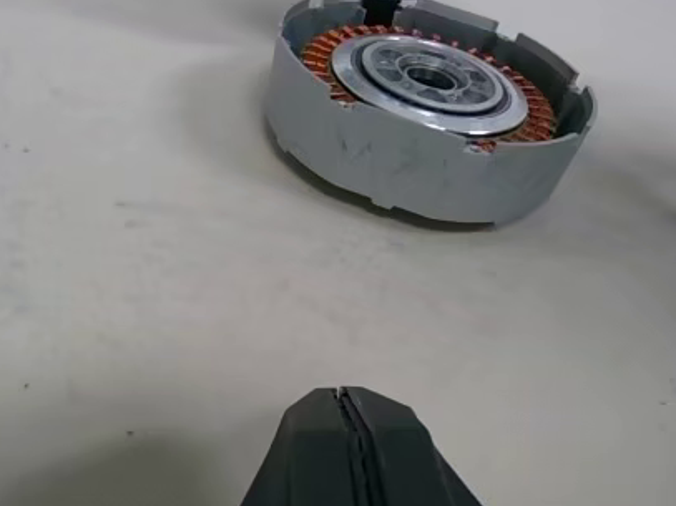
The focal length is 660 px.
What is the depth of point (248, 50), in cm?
23.4
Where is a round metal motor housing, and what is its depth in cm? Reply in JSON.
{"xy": [437, 170], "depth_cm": 16.5}
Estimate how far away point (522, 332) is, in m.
0.158
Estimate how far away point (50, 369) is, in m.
0.127
